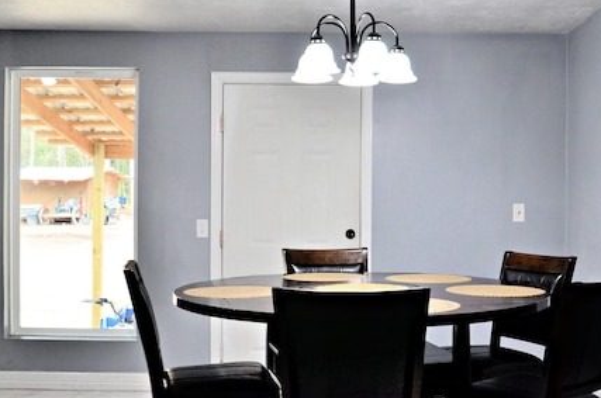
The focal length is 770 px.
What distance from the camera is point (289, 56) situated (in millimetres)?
4706

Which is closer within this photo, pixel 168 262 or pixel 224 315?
pixel 224 315

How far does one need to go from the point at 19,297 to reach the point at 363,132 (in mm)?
2345

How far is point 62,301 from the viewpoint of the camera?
4.94 metres

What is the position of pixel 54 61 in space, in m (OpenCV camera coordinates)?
(-1.48, -0.83, 4.80)

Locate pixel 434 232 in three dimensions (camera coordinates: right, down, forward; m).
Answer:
(0.82, 0.21, 4.67)

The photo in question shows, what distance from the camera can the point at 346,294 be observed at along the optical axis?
1.98 metres

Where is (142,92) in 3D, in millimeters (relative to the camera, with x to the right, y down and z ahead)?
(-948, -646, 4760)

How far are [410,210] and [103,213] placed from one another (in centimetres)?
191

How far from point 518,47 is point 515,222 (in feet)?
3.52

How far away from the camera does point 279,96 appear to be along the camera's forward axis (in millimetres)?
4713

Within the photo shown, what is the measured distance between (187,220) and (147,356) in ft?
7.07

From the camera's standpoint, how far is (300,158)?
471 centimetres

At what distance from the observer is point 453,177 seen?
4658mm

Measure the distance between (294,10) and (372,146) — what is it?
1.00 metres

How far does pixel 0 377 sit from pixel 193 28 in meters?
2.40

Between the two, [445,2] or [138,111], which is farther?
[138,111]

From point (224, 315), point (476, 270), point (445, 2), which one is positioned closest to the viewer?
point (224, 315)

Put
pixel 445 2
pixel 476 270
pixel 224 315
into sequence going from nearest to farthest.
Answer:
pixel 224 315, pixel 445 2, pixel 476 270

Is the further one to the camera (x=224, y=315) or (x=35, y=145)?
(x=35, y=145)

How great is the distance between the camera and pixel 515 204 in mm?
4621

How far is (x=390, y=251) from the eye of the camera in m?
4.69

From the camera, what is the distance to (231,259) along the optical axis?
4715 mm
